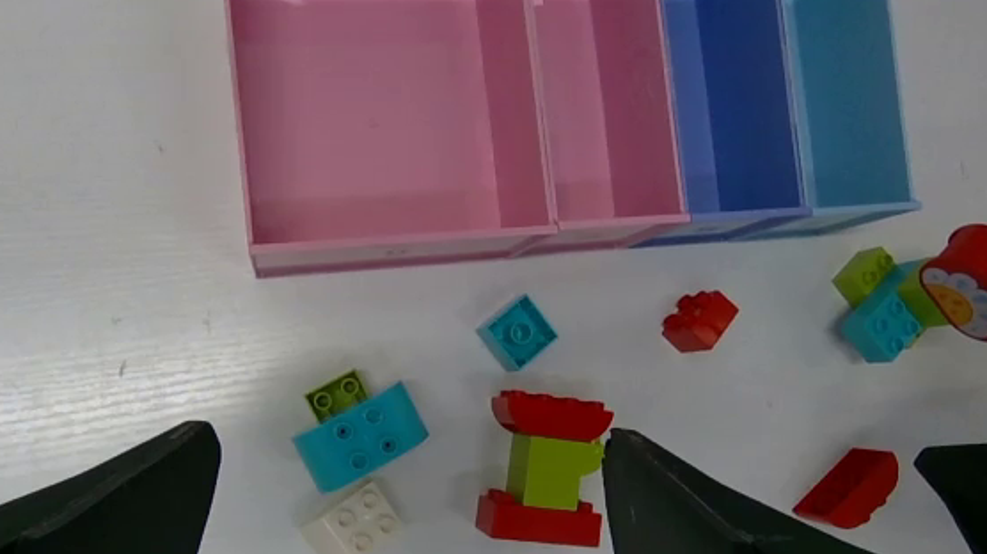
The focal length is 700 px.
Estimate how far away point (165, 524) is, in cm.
12.2
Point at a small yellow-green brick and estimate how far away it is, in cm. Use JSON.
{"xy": [868, 267], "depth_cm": 44.9}
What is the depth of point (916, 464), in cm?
35.0
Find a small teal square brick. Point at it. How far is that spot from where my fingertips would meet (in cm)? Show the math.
Where the fingertips would meet: pixel (401, 441), depth: about 14.9 cm
Small teal square brick: pixel (519, 331), depth: about 40.5 cm
Forward = object depth - fingertip depth = 40.5 - 14.9 = 25.6 cm
Right of the fingertips: about 5.8 cm
Down from the fingertips: about -3.5 cm
Straight-line distance = sqrt(forward^2 + right^2 + down^2) = sqrt(25.6^2 + 5.8^2 + (-3.5)^2) = 26.5 cm
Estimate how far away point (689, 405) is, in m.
0.437
